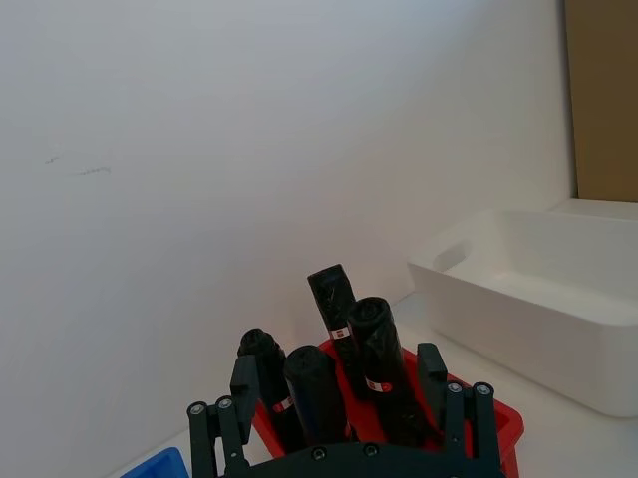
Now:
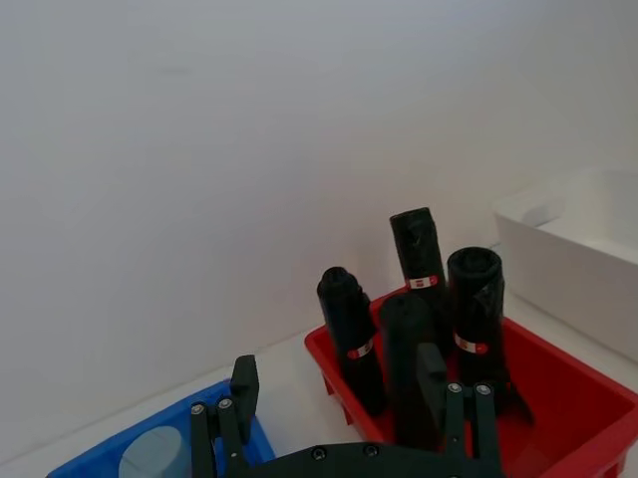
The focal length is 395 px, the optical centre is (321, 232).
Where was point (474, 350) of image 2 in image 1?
[380, 389]
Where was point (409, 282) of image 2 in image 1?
[331, 333]
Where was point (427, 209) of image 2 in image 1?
[339, 266]
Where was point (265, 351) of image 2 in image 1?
hidden
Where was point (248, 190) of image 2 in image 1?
[179, 266]
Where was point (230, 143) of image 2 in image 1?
[158, 226]
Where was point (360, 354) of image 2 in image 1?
[284, 406]
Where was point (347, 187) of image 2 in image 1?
[273, 252]
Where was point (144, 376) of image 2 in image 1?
[87, 460]
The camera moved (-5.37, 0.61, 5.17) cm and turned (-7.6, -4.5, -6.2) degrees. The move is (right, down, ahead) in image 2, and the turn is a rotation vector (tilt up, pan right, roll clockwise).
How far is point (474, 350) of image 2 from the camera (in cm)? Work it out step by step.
In image 1: (380, 389)
Lens distortion: small
Without the rotation = (380, 389) rotated by (7.6, 4.5, 6.2) degrees = (395, 340)
Disparity in x = 395 − 474 = -79 px
Pixels from centre = 395 − 321 = 74 px
Depth = (focal length × move right − pixels from centre × move ahead) / disparity = (395 × (-5.37) − 74 × 5.17) / (-79) = (-2121.15 − 382.58) / (-79) = -2503.73 / (-79) = 31.7 cm
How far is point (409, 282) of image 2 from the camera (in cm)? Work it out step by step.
In image 1: (331, 333)
Lens distortion: small
Without the rotation = (331, 333) rotated by (7.6, 4.5, 6.2) degrees = (354, 281)
Disparity in x = 354 − 409 = -55 px
Pixels from centre = 354 − 321 = 33 px
Depth = (focal length × move right − pixels from centre × move ahead) / disparity = (395 × (-5.37) − 33 × 5.17) / (-55) = (-2121.15 − 170.61) / (-55) = -2291.76 / (-55) = 41.7 cm
